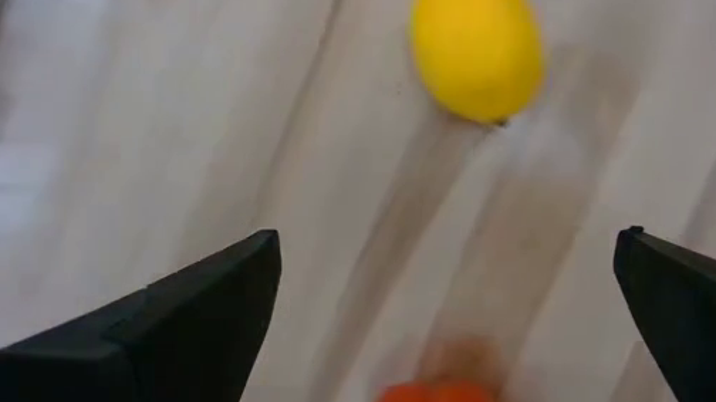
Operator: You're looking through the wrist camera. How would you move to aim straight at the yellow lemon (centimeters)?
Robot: right: 1.4 centimeters, up: 4.4 centimeters
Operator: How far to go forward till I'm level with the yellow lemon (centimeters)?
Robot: 7.8 centimeters
